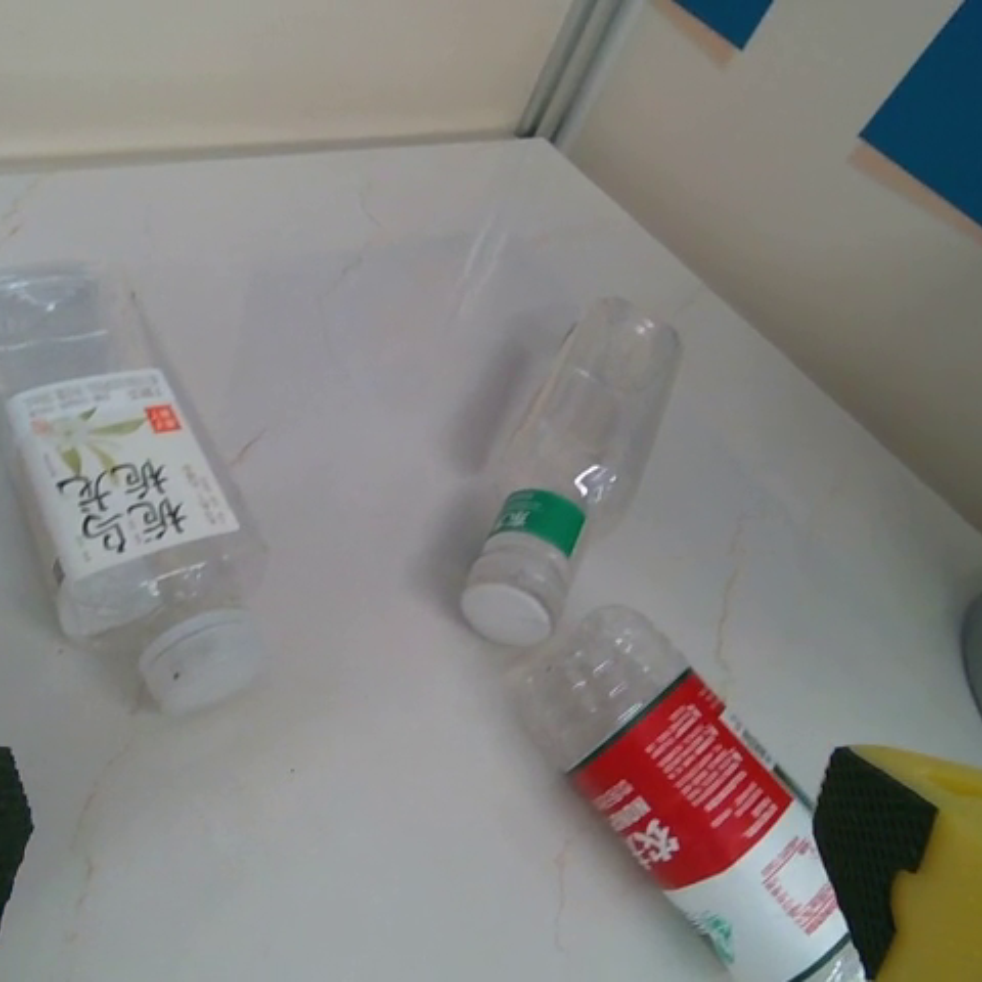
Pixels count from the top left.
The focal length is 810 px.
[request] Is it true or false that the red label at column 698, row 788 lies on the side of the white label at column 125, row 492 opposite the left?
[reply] true
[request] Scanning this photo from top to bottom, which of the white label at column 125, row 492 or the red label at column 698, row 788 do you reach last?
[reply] the red label
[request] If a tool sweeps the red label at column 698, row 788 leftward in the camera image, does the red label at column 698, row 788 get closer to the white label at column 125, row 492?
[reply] yes
